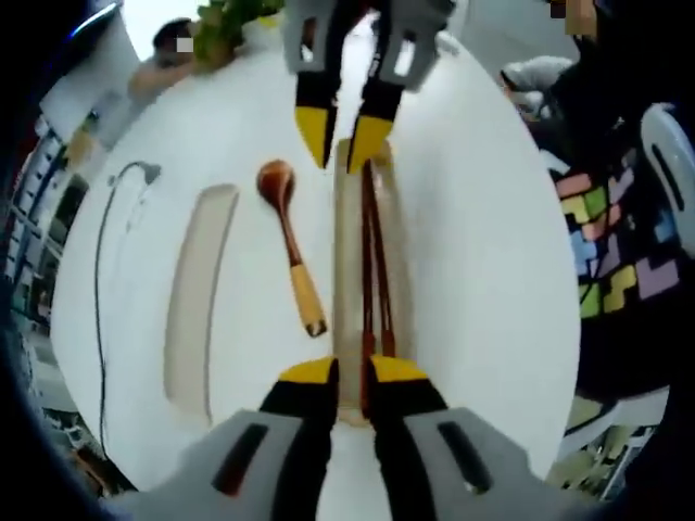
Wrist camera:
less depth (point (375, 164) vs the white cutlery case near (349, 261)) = the white cutlery case near (349, 261)
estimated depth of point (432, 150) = 222 millimeters
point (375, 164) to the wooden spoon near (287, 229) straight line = 105 millimeters
